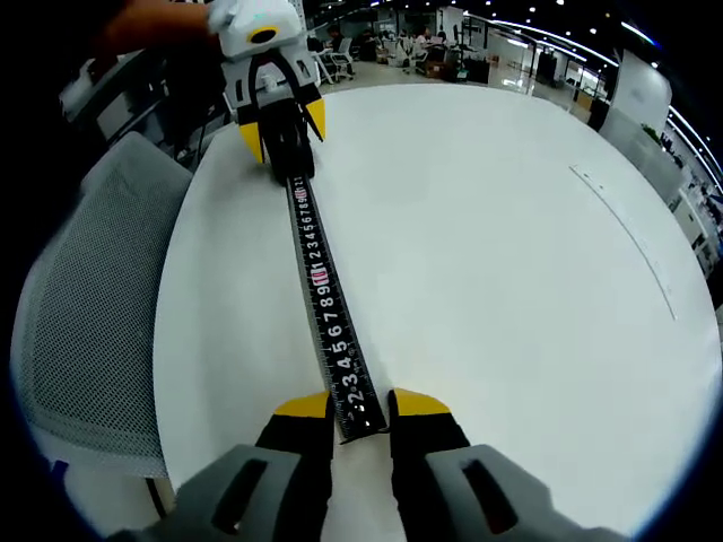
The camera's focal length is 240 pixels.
> If you measured from the camera, would the surface at (447, 271) or the surface at (373, 475) be closer?
The surface at (373, 475) is closest.
> Okay, the surface at (501, 125) versus the surface at (504, 202): which one's closer to the camera?
The surface at (504, 202), I think.
> Range to the surface at (427, 98)?
Roughly 387 millimeters from the viewpoint.
> Say whether the surface at (181, 402) is located less than 50 millimeters from the camera that shot this. (Y/N)
N
> What depth would a depth sensor at the camera report for the surface at (538, 288)?
It's 154 millimeters away.
> Any idea how far the surface at (447, 271) is from the surface at (504, 202)?
It's about 114 millimeters.
